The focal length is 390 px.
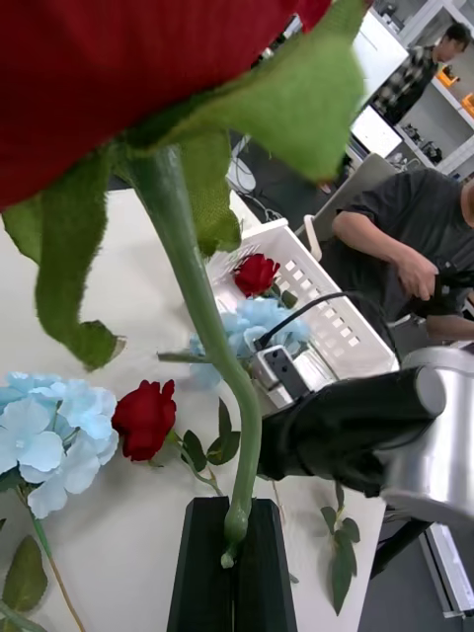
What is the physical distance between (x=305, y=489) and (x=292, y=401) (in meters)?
0.231

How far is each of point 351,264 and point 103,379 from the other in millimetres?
810

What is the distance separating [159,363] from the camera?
1.736ft

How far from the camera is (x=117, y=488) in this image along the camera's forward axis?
402 millimetres

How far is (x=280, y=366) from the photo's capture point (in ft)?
1.393

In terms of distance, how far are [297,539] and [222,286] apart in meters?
0.415

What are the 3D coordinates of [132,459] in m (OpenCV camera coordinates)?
(-0.110, 0.155, 0.416)

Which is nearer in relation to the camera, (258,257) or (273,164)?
(258,257)

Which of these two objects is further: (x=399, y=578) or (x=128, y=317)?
(x=399, y=578)

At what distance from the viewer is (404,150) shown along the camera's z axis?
3.722m

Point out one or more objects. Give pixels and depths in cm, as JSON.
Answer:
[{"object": "red flower", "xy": [255, 275], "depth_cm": 70.6}]

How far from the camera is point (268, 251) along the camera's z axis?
78.7cm

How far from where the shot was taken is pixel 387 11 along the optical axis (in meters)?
3.354

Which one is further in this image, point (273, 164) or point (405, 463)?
point (273, 164)

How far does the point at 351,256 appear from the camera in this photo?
107.5 cm

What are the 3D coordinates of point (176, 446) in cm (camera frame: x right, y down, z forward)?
(-7.1, 16.0, 47.2)

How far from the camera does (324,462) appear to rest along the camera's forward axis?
347 mm

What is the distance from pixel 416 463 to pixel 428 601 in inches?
75.21
